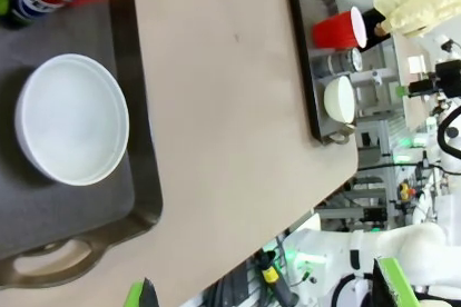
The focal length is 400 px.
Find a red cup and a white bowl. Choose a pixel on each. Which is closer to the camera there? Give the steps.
Red cup: pixel (341, 31), depth ≈ 94.6 cm
White bowl: pixel (71, 109), depth ≈ 37.3 cm
Compare the depths: 37.3 < 94.6
Answer: white bowl
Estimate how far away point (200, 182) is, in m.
0.585
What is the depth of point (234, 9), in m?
0.713
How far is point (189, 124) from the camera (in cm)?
57.8
